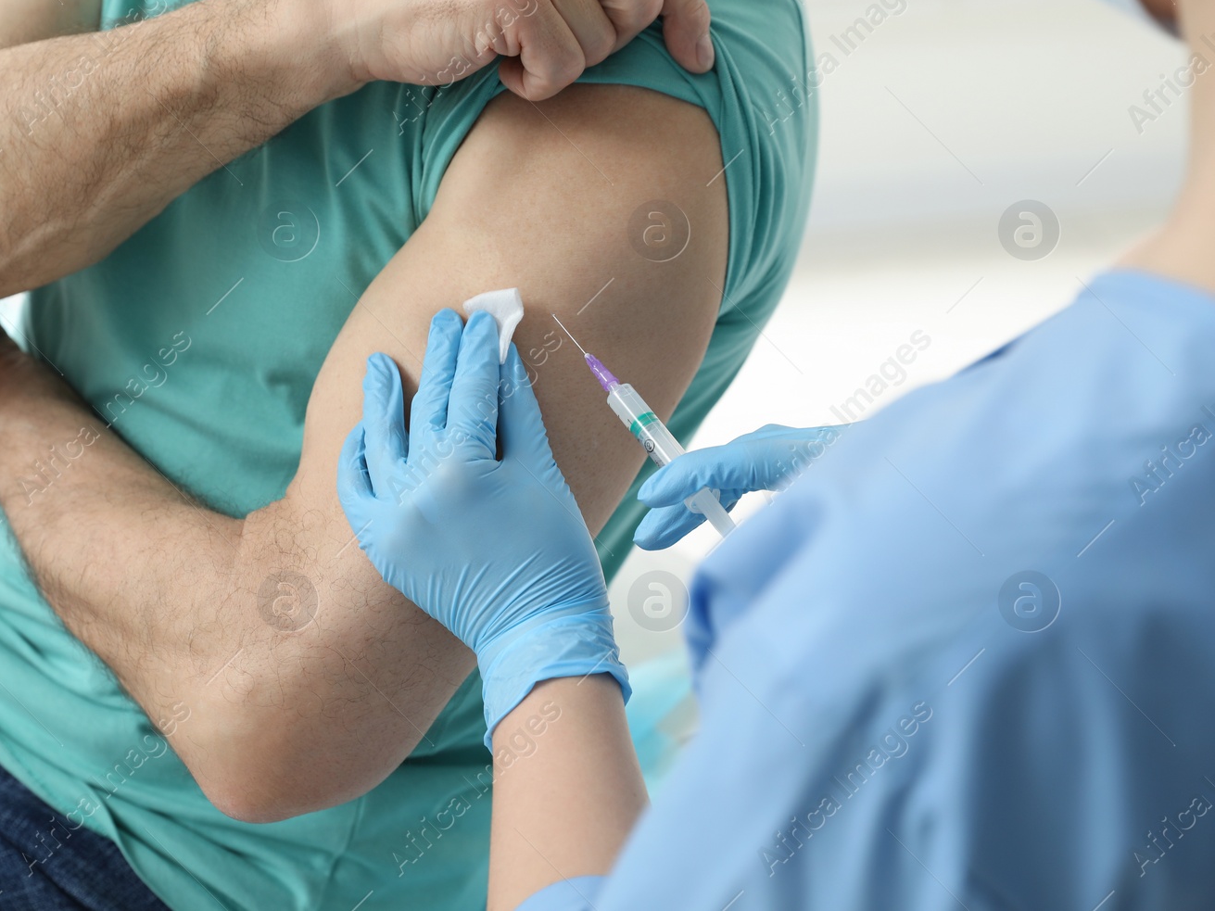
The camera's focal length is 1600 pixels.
To fit around the blue latex glove @ (478,515), the fingers should spread 9.7 cm.
The syringe @ (651,436) is approximately 1.3 cm in width.
The actual distance between the blue latex glove @ (478,515) and the syringe @ (651,436) is close to 8.9 cm.
The syringe @ (651,436) sits 74.2 cm from the camera.
